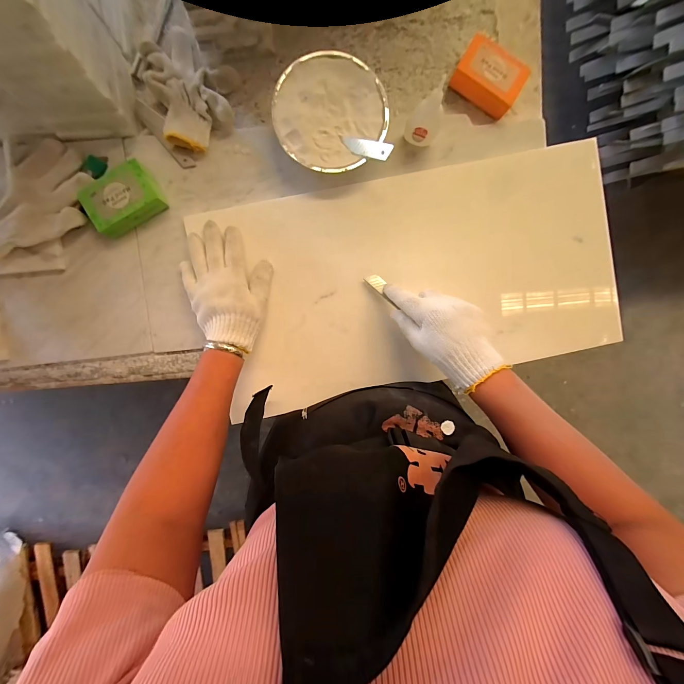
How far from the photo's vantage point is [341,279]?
16.58 inches

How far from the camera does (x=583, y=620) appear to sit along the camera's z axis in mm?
137

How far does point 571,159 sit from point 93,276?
711 mm

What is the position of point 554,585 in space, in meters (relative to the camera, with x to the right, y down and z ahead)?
(0.111, 0.127, 0.150)

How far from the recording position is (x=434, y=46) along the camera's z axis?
42.8 cm

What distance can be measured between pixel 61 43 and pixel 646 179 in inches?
80.68

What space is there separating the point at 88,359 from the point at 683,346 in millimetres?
2176

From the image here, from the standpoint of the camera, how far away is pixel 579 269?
44.4 centimetres

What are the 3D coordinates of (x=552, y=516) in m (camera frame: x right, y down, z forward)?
(0.130, 0.107, 0.177)

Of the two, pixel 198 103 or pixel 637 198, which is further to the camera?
pixel 637 198

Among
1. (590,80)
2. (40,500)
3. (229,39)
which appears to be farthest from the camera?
(40,500)

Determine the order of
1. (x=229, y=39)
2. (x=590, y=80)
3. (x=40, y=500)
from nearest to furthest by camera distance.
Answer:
(x=229, y=39) < (x=590, y=80) < (x=40, y=500)

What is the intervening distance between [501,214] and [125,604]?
1.892 feet

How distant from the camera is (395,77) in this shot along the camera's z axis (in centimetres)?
42.5

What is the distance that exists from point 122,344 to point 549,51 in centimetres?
189.2

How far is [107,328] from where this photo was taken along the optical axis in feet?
1.386

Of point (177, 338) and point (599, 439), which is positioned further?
point (599, 439)

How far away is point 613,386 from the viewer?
4.631ft

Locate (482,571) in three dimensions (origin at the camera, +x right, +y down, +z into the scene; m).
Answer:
(0.076, 0.125, 0.157)

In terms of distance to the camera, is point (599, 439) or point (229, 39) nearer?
point (229, 39)

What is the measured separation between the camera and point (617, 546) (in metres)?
0.160

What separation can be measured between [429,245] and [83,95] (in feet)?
1.554

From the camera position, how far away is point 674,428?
137.7 centimetres
